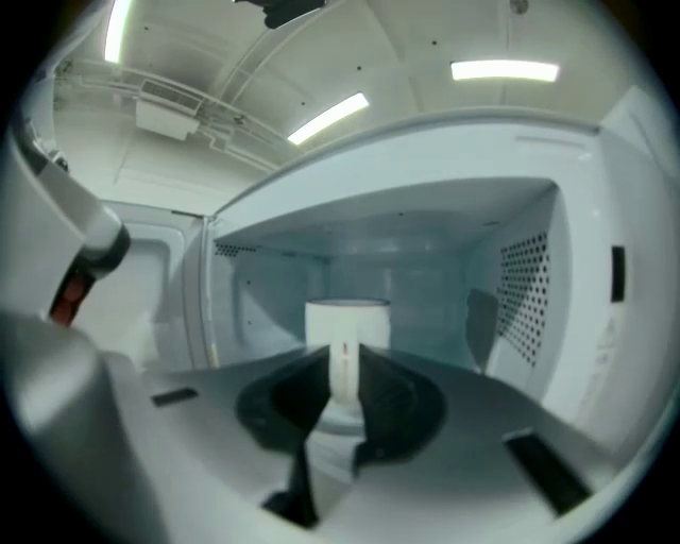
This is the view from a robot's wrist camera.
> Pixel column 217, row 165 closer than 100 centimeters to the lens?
No
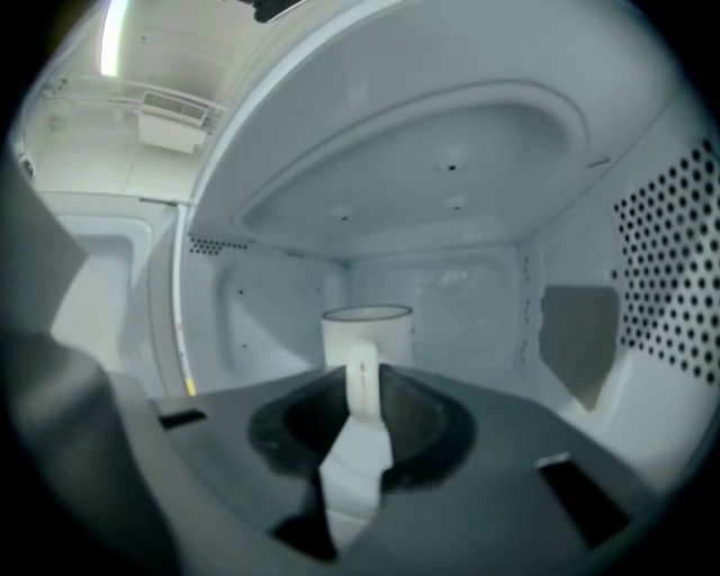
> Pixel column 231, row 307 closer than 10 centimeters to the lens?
No
